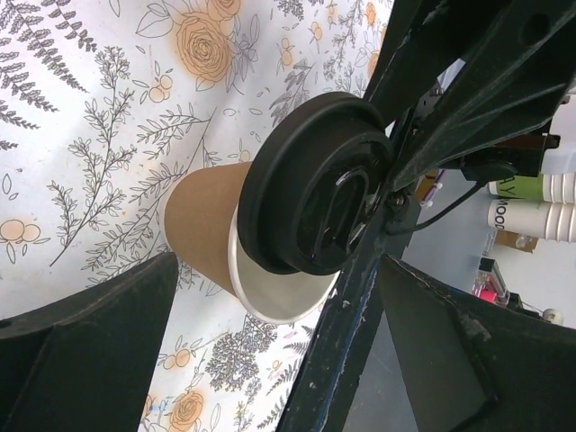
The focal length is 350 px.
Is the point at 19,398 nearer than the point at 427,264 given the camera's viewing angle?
Yes

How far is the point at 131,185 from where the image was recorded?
0.676ft

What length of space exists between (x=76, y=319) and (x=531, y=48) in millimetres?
158

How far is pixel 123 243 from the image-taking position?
8.14 inches

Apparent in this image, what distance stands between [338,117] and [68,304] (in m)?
0.11

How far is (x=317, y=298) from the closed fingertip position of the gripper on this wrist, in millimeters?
47

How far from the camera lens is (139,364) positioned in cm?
11.1

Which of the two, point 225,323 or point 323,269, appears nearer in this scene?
point 323,269

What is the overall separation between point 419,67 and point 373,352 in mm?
380

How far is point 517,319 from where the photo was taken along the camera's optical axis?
0.08 m

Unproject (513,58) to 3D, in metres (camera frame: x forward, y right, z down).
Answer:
(0.122, 0.081, -0.056)

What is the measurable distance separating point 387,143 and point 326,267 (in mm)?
61

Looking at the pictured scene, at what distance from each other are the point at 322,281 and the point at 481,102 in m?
0.11

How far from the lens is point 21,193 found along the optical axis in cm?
16.8

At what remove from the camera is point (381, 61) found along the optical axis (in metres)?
0.16

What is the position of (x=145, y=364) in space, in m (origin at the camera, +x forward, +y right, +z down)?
(0.116, -0.045, 0.048)

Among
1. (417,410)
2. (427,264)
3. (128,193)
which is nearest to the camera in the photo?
(417,410)

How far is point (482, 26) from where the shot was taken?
166 millimetres

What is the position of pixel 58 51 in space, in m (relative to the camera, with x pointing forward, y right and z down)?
(0.172, -0.110, -0.083)

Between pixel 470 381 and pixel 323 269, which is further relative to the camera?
pixel 323 269

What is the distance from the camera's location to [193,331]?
0.820ft

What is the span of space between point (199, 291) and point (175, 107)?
124 mm

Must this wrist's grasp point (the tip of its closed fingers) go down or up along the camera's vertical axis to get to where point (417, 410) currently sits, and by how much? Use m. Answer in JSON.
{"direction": "down", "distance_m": 0.041}

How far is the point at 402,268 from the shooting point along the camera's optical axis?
123 mm

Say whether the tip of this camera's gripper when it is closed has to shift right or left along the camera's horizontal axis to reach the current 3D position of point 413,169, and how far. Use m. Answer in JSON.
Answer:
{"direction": "right", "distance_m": 0.062}

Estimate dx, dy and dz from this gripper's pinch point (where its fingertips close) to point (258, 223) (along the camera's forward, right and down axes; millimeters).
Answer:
(-10, -7, -16)

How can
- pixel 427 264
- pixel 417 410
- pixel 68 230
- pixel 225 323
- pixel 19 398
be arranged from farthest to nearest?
pixel 427 264 > pixel 225 323 > pixel 68 230 > pixel 417 410 > pixel 19 398
